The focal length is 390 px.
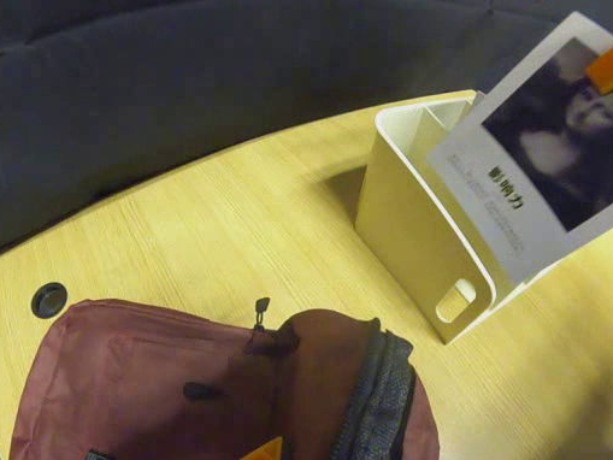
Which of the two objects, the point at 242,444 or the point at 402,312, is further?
the point at 402,312

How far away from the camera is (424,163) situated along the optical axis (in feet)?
1.467

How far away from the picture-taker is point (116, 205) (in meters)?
0.510

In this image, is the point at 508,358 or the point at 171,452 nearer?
the point at 171,452

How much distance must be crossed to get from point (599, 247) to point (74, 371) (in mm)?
832

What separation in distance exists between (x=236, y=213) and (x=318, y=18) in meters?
0.313

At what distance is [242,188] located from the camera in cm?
55.2

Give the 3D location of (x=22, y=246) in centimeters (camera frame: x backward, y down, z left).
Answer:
(-44.9, 0.6, 40.9)

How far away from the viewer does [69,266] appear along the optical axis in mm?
438

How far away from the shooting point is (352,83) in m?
0.568

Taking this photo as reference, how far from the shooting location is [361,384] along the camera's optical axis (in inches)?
4.70

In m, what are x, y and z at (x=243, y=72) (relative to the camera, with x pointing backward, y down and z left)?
(-0.433, -0.222, 0.072)

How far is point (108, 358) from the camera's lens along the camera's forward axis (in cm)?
29.4

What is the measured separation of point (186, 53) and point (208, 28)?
0.131 ft

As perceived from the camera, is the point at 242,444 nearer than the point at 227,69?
Yes

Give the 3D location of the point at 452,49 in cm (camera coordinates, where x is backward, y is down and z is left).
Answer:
(-57.0, -36.6, -24.9)

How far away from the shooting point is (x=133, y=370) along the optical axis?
0.294 metres

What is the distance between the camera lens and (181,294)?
16.83 inches

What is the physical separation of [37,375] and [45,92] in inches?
12.26

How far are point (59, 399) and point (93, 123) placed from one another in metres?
0.324

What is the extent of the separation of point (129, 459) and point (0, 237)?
1.237 feet
